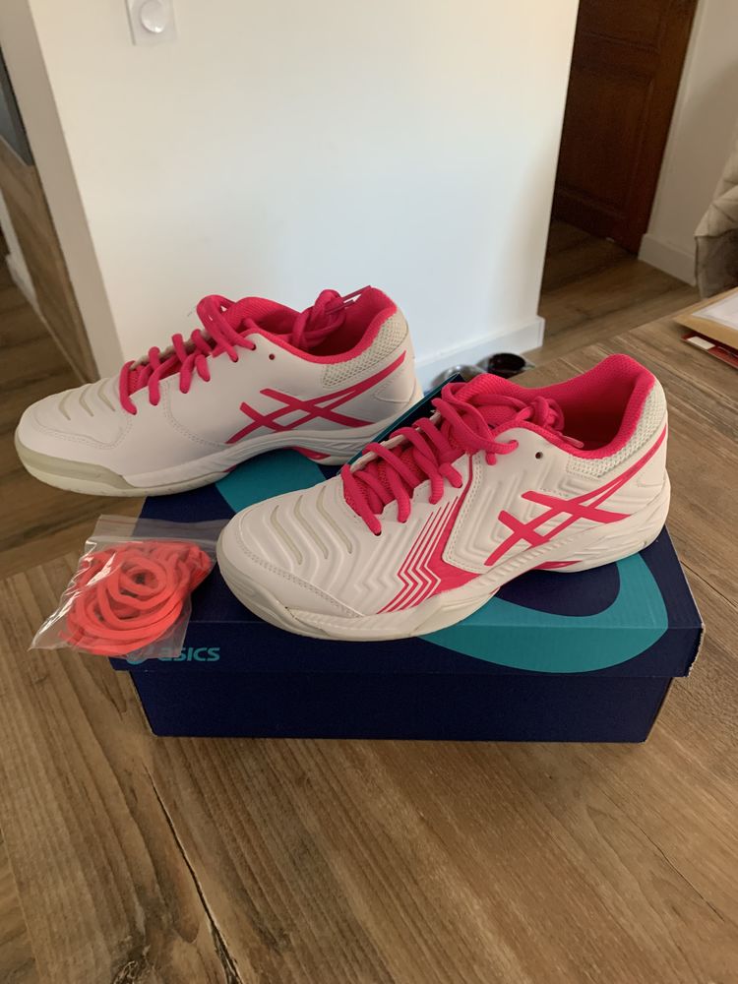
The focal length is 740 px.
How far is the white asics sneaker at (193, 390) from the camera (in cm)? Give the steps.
Edges: (17, 426), (415, 357)
Physical size across the line of sight ≈ 26.8 cm
Size in the image = sqrt((415 - 17)^2 + (426 - 357)^2) = 404 px
Depth = focal length * physical size / size in the image = 740 * 26.8 / 404 = 49.1 cm
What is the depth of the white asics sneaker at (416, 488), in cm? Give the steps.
Edges: (225, 584), (666, 411)
Physical size across the line of sight ≈ 25.8 cm
Size in the image = sqrt((666 - 225)^2 + (584 - 411)^2) = 474 px
Depth = focal length * physical size / size in the image = 740 * 25.8 / 474 = 40.3 cm
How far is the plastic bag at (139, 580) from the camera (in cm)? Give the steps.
Edges: (31, 647), (224, 520)
Physical size across the line of sight ≈ 13.1 cm
Size in the image = sqrt((224 - 31)^2 + (647 - 520)^2) = 231 px
Depth = focal length * physical size / size in the image = 740 * 13.1 / 231 = 42.0 cm
